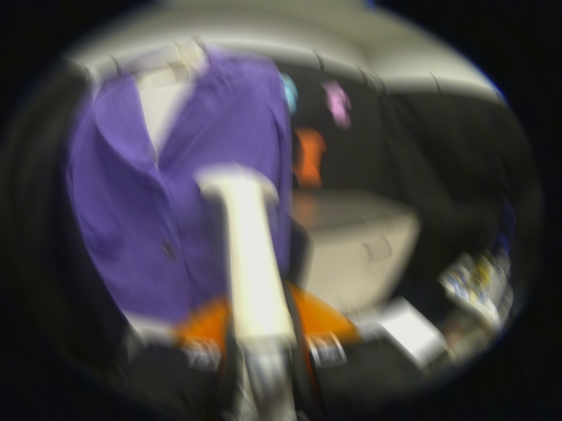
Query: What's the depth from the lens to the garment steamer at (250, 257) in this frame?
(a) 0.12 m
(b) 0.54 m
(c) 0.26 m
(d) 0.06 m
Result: (a) 0.12 m
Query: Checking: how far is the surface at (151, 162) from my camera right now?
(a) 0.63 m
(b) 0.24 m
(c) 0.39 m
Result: (b) 0.24 m
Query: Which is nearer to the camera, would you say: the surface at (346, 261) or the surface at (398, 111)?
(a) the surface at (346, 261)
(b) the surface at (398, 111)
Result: (a) the surface at (346, 261)
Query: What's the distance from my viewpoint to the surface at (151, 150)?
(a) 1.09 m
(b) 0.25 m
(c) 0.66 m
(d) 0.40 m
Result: (b) 0.25 m
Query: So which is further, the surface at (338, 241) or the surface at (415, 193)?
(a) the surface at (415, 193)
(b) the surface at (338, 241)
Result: (a) the surface at (415, 193)
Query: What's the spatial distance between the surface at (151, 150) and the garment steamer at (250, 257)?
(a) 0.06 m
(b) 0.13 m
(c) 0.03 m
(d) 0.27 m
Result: (d) 0.27 m
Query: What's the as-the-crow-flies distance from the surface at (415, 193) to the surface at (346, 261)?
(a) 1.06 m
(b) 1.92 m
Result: (a) 1.06 m
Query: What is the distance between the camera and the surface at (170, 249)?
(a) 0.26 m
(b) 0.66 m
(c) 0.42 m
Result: (a) 0.26 m
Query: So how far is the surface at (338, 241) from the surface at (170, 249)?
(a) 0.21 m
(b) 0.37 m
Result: (b) 0.37 m
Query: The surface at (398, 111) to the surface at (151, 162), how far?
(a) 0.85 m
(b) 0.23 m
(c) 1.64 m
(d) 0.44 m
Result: (c) 1.64 m
